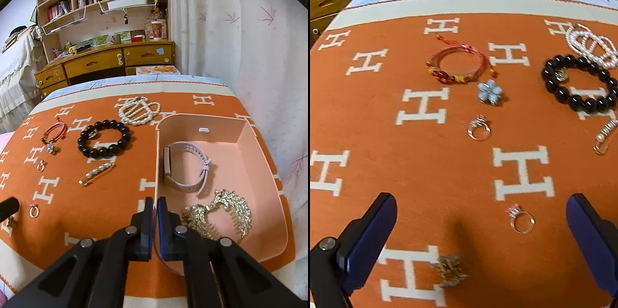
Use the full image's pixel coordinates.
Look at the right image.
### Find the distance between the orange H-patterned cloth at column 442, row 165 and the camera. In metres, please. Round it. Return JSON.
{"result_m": 0.18}

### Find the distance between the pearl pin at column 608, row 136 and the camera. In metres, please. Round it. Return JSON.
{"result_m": 0.20}

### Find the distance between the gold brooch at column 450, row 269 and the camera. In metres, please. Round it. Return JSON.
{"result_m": 0.13}

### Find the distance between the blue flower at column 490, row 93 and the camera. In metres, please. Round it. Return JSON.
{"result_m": 0.21}

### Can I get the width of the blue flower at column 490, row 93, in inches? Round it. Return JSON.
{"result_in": 1}

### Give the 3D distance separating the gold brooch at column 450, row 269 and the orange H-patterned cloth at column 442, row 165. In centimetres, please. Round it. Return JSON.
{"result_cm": 8}

